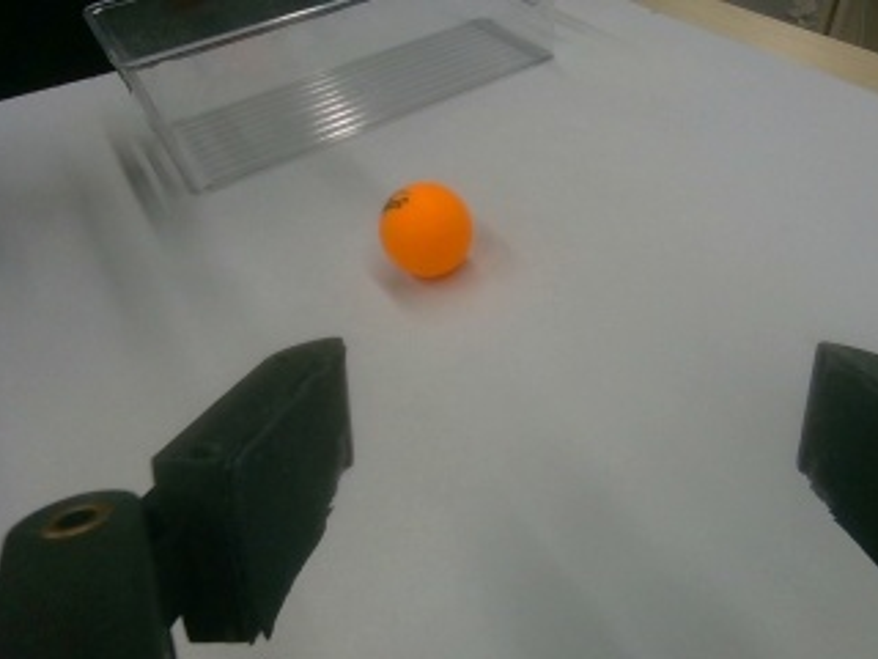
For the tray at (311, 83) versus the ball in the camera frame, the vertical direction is up.
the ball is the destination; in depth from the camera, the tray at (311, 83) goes closer
